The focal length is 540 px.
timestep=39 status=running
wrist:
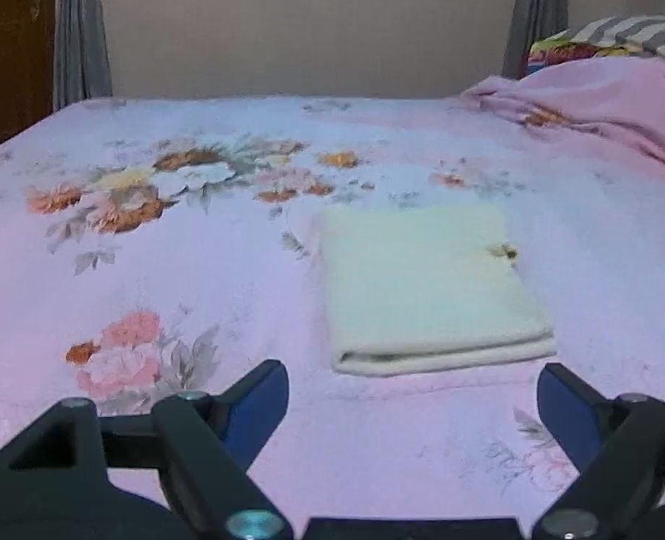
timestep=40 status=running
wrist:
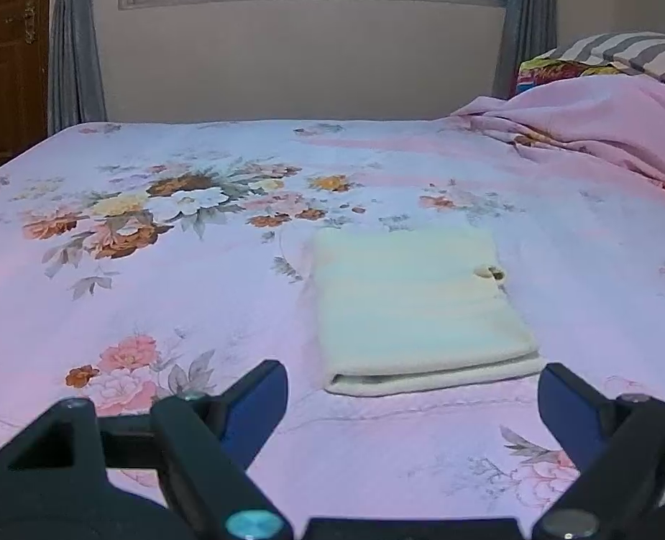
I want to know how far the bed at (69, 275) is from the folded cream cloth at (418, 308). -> ~408 mm
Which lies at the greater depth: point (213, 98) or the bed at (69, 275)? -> point (213, 98)
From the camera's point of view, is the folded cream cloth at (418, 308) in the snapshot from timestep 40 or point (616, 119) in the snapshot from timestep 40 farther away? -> point (616, 119) in the snapshot from timestep 40
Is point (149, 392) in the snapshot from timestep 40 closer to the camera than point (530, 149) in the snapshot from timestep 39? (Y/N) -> Y
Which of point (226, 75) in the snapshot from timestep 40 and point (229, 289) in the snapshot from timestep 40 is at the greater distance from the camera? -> point (226, 75) in the snapshot from timestep 40
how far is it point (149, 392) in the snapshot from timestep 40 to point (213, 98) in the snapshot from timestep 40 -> ~1843 mm
